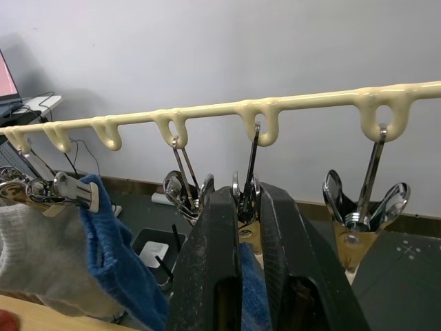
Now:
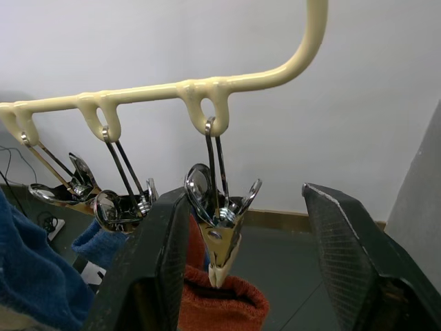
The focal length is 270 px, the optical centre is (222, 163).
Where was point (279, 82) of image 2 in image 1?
moved
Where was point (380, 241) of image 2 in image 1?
on the gripper
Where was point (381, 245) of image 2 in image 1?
on the gripper
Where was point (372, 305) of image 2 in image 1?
on the gripper
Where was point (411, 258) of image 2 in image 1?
on the gripper
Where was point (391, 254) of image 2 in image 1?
on the gripper
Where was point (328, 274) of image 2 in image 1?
on the gripper
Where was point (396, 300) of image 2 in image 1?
on the gripper
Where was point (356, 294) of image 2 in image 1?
on the gripper
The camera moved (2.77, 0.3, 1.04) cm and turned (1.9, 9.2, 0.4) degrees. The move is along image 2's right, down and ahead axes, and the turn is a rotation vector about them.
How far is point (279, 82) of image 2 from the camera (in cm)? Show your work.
In image 1: it moved, so can't triangulate
Estimated depth ≈ 13.4 cm
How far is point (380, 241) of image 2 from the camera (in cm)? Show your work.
In image 1: it moves with the camera, so can't triangulate
Estimated depth ≈ 6.7 cm
